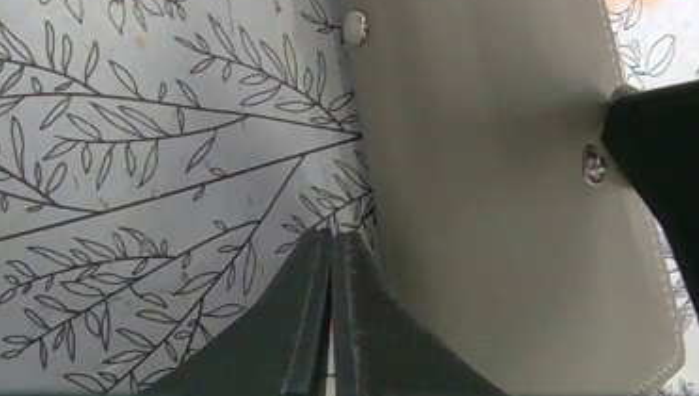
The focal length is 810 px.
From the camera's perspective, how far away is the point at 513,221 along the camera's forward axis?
0.159 metres

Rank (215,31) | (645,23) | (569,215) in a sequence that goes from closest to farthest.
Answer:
(215,31), (569,215), (645,23)

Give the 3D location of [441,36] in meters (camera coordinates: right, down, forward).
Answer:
(0.017, -0.030, 0.152)

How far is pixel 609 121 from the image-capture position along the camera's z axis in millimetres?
170

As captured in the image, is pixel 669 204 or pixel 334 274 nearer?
pixel 334 274

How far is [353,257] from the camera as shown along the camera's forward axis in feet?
0.420

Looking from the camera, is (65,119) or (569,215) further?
(569,215)

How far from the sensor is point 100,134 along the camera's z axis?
5.12 inches

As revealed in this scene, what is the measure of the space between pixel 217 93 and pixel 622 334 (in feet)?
0.332

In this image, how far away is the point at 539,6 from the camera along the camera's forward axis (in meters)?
0.166

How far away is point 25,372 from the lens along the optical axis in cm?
12.0

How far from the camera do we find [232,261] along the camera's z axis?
14.3 cm

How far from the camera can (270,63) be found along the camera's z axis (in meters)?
0.151

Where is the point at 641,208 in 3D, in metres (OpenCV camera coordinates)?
(0.066, 0.002, 0.185)

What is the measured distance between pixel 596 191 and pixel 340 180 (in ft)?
0.184

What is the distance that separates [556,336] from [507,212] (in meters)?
0.028

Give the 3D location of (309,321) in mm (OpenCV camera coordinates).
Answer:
(-5, 15, 101)

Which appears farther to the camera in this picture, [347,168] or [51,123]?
[347,168]

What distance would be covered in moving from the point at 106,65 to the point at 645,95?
101mm

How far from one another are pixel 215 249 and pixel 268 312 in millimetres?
40

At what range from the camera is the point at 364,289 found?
0.112 m

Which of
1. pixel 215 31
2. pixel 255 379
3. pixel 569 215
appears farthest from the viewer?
pixel 569 215

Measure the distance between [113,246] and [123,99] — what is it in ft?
0.079
